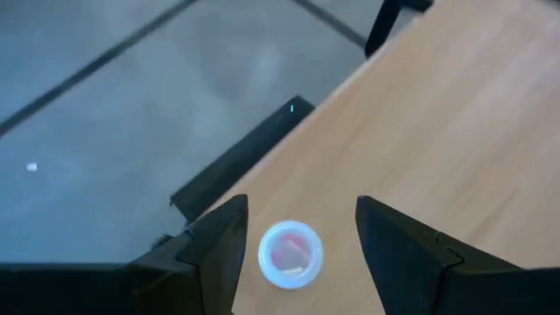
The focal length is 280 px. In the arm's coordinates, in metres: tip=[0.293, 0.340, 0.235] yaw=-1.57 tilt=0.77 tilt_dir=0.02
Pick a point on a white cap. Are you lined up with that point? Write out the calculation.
White cap: at (290, 246)
Spot straight below the gripper: (300, 244)
Error right in the image ≈ -0.006 m
Error up in the image ≈ -0.002 m
Image right, in the arm's axes = (cos(yaw), sin(yaw)) = (cos(-1.57), sin(-1.57)) = (0.001, -1.000)
Image up, in the arm's axes = (-sin(yaw), cos(yaw)) = (1.000, 0.001)
Move = error right × image right + error up × image up = -0.006 × (0.001, -1.000) + (-0.002) × (1.000, 0.001) = (-0.002, 0.006) m
Target = tip + move = (0.293, 0.340) + (-0.002, 0.006) = (0.291, 0.346) m
Distance to move = √((-0.002)² + 0.006²) = 0.006 m
Lined up (within 0.02 m)? 0.006 < 0.02, so yes
